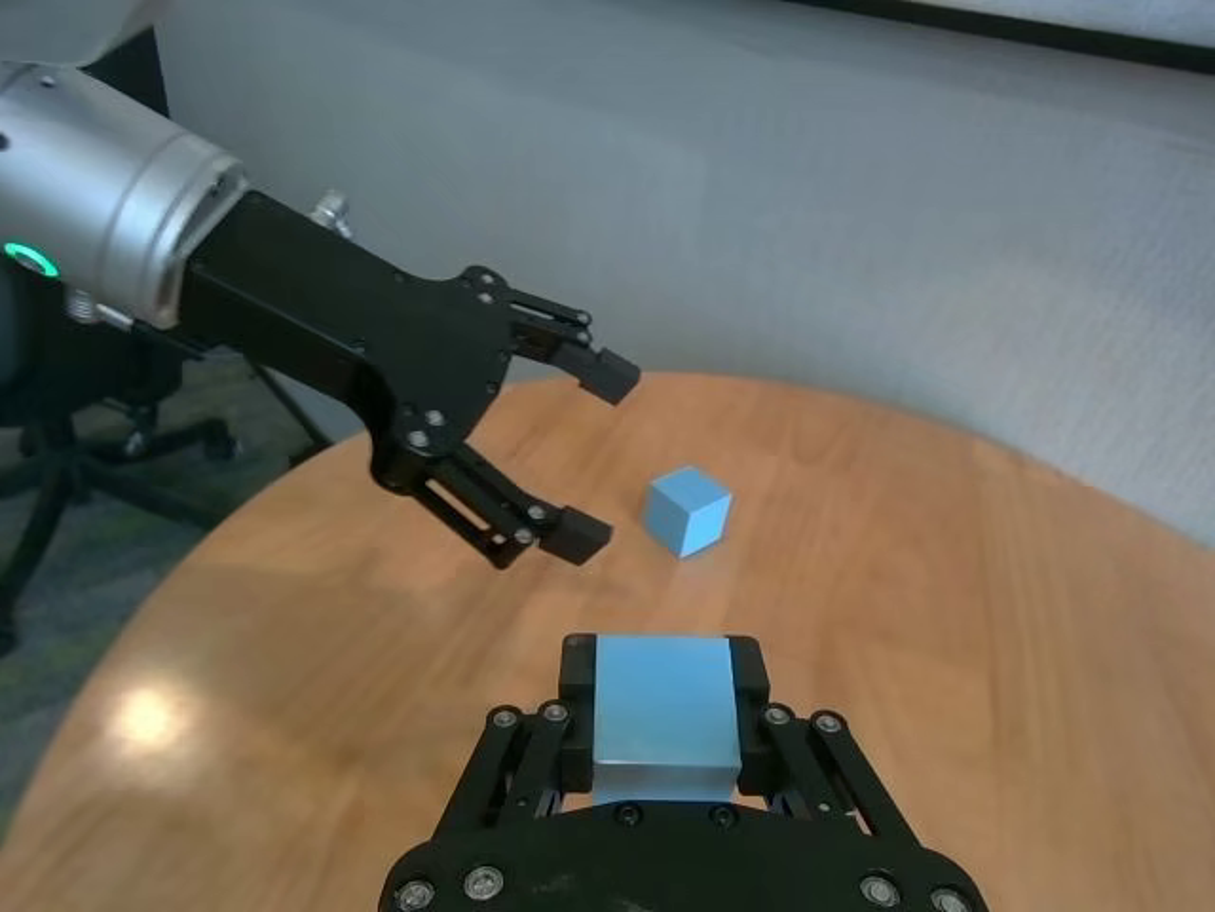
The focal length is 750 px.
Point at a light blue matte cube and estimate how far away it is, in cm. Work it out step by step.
Pixel: (690, 504)
Edge pixels: (651, 484), (719, 535)
Size in the image = sqrt((719 - 651)^2 + (535 - 484)^2) = 85 px
Real size: about 4.6 cm
Depth = focal length * real size / size in the image = 750 * 4.6 / 85 = 40.6 cm
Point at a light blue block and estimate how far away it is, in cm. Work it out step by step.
Pixel: (665, 688)
Edge pixels: (595, 720), (735, 720)
Size in the image = 735 - 595 = 140 px
Real size: about 2.7 cm
Depth = focal length * real size / size in the image = 750 * 2.7 / 140 = 14.5 cm
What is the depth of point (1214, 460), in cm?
44.0
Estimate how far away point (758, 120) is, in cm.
60.4
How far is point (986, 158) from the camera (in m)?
0.485
